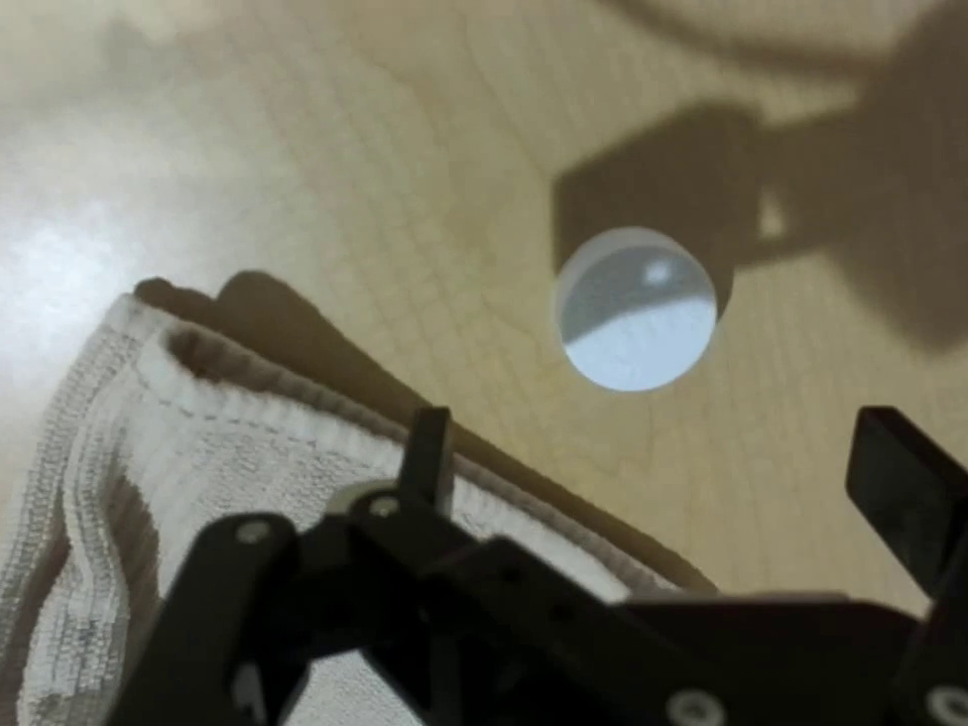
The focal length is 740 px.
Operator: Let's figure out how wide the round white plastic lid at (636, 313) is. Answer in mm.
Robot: 43 millimetres
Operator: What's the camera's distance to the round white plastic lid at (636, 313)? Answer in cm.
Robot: 20.1 centimetres
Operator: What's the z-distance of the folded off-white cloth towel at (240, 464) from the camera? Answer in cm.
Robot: 20.3 centimetres
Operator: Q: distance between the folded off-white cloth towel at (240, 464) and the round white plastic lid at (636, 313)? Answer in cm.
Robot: 11.6 centimetres
